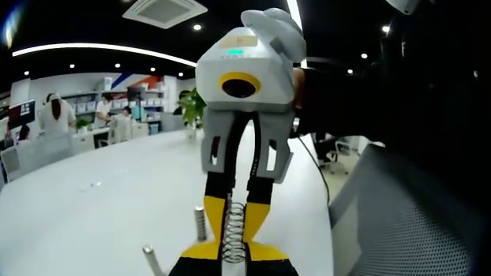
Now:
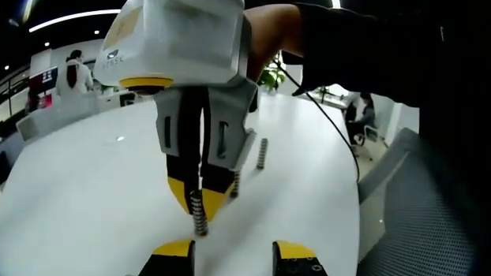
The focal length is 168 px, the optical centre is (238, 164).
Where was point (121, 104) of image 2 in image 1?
[96, 145]
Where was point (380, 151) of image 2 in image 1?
[354, 163]
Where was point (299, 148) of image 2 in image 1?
hidden
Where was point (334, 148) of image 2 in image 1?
[302, 176]
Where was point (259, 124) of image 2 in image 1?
hidden
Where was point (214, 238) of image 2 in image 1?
out of view
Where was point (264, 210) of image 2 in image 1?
hidden
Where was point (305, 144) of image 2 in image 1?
hidden
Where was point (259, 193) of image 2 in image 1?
hidden
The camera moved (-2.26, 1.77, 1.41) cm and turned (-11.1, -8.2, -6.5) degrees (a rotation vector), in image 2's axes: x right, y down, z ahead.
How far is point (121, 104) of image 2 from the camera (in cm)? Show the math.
In image 1: (96, 145)
Lens distortion: too large to triangulate
Depth by eye ≈ 226.2 cm
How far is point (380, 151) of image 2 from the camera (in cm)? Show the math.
In image 1: (354, 163)
Lens distortion: too large to triangulate
Depth by eye ≈ 265.9 cm
